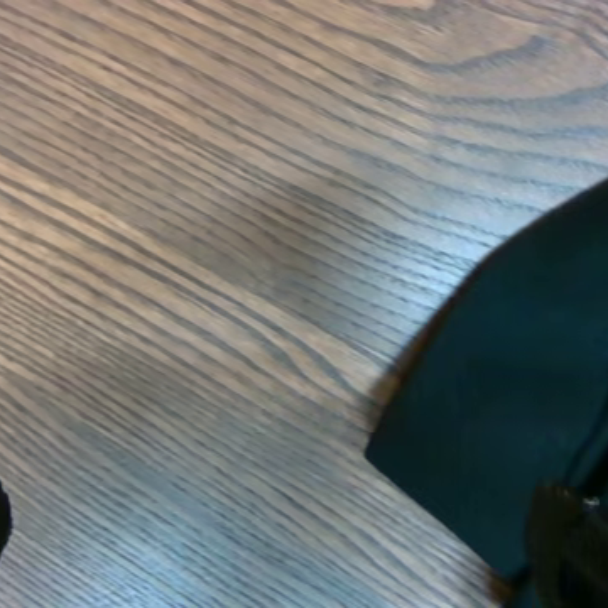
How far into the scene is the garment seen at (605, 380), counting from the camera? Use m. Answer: 0.170 metres.
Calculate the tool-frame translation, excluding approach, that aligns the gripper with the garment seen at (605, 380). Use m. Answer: 0.106 metres to the right and 0.024 metres down.
